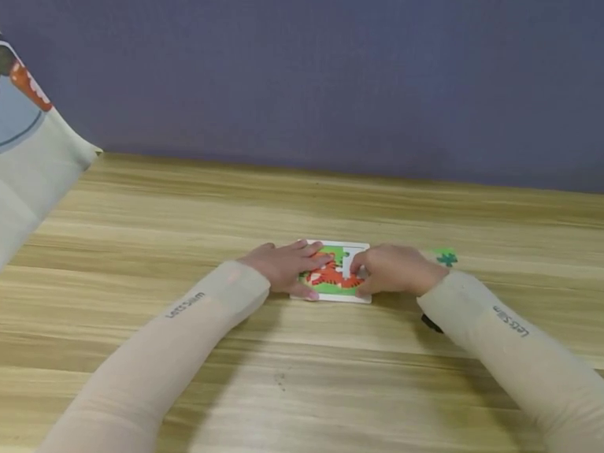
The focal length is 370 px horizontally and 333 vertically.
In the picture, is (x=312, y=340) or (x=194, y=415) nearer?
(x=194, y=415)

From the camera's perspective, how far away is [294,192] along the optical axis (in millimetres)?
628

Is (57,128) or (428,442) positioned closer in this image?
(428,442)

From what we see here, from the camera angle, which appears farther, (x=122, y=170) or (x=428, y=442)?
(x=122, y=170)

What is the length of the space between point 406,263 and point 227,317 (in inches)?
8.06

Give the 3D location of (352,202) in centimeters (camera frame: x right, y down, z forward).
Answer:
(8.4, -4.4, 61.2)

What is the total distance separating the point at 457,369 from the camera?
419mm

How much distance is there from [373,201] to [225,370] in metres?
0.362

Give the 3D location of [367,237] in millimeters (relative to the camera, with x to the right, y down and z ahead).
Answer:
(101, 19, 562)

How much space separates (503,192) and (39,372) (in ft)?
2.356

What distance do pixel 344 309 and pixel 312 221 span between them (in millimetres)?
175

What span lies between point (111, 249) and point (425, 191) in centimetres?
50.2

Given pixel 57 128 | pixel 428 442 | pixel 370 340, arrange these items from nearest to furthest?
pixel 428 442
pixel 370 340
pixel 57 128

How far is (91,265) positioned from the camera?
20.46 inches

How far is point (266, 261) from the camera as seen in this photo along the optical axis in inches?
17.48

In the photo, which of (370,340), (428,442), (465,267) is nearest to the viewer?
(428,442)

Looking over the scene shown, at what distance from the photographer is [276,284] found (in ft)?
1.451

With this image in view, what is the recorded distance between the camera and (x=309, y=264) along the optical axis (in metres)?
0.502

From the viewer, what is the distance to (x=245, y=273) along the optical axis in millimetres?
392

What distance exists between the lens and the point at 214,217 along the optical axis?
0.594 meters

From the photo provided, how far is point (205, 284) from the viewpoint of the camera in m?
0.380

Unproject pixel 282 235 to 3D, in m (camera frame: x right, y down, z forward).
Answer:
(-0.029, 0.016, 0.567)

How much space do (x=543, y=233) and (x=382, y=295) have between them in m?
0.311
